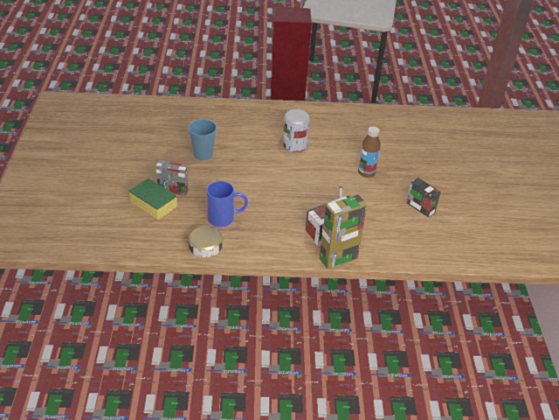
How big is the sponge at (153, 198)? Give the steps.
Physical size ≈ 11.9 cm
Endpoints: (135, 186), (171, 210)
Apparent size = √((171 − 135)² + (210 − 186)²) = 43 px
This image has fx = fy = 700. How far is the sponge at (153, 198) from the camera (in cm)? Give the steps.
Depth = focal length × physical size / apparent size = 700 × 11.9 / 43 = 193.7 cm
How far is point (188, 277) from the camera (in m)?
2.678
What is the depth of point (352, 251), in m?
1.735
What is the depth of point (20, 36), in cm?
397.8
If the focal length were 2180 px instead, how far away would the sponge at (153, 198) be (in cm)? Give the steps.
Depth = focal length × physical size / apparent size = 2180 × 11.9 / 43 = 603.3 cm
